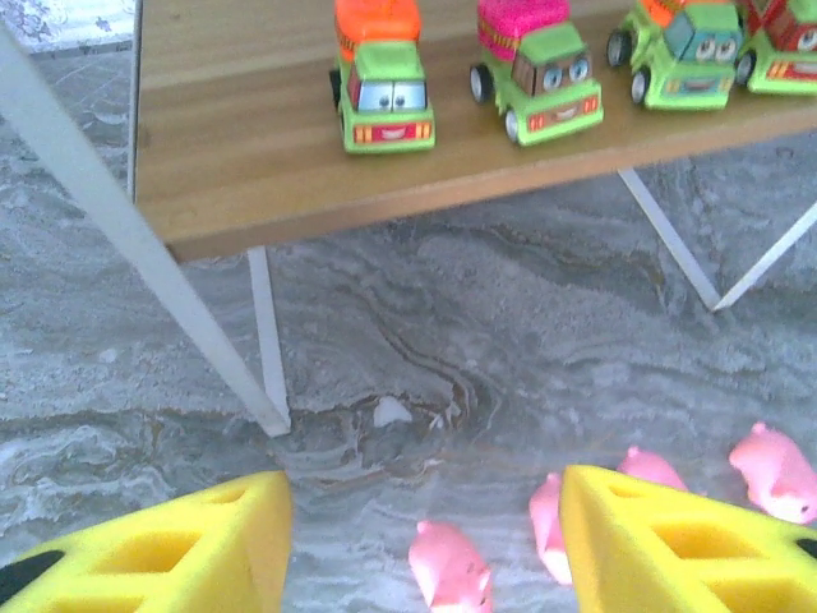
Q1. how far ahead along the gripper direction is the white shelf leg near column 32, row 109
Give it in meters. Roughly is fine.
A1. 0.04 m

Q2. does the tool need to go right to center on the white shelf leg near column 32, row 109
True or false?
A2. false

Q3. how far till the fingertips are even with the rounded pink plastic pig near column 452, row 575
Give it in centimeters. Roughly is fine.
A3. 8 cm

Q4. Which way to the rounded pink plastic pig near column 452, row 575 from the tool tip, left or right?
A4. right

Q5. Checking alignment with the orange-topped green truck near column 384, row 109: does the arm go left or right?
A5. left

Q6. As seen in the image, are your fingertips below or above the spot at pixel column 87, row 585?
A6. above

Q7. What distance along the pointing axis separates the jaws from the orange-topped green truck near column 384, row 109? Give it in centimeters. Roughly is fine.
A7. 9 cm

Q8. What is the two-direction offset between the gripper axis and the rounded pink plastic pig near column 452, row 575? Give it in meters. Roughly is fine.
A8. right: 0.01 m, down: 0.13 m

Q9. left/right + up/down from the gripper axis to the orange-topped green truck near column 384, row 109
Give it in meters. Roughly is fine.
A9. left: 0.01 m, up: 0.06 m

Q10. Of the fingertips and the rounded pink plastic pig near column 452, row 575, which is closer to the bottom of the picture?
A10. the rounded pink plastic pig near column 452, row 575

